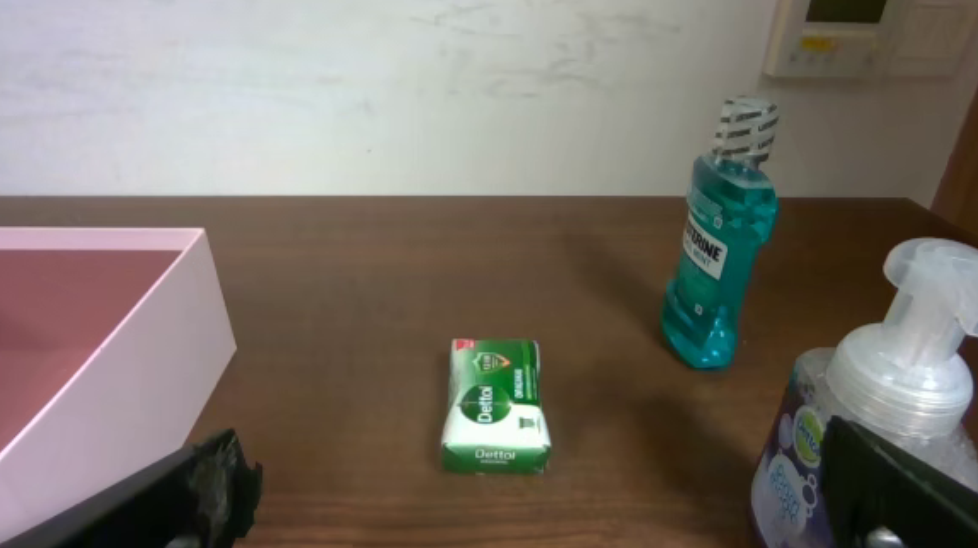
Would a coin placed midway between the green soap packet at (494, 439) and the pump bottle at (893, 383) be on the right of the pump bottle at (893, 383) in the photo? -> no
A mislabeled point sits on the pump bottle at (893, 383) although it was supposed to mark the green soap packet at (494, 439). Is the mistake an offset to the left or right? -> right
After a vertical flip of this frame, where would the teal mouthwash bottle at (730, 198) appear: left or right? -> right
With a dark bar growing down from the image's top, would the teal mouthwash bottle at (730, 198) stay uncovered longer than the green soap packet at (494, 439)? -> no
